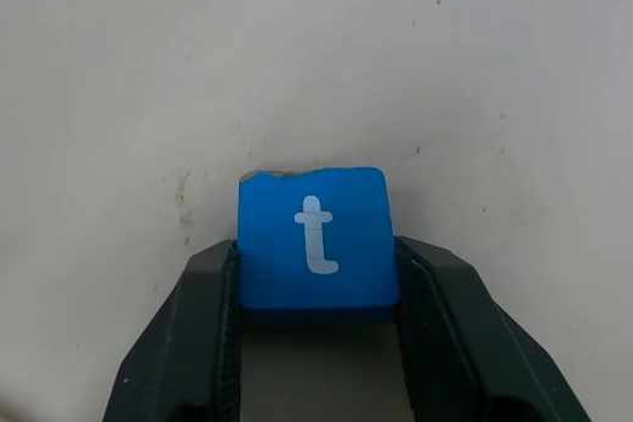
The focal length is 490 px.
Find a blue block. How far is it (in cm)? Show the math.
Pixel: (315, 236)
Opposite edges: (239, 248), (393, 242)
Apparent size = √((393 - 239)² + (248 - 242)²) = 154 px
Physical size ≈ 2.9 cm
Depth = focal length · physical size / apparent size = 490 · 2.9 / 154 = 9.2 cm
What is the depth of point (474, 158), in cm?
11.2
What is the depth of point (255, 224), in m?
0.094
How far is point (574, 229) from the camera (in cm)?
10.4
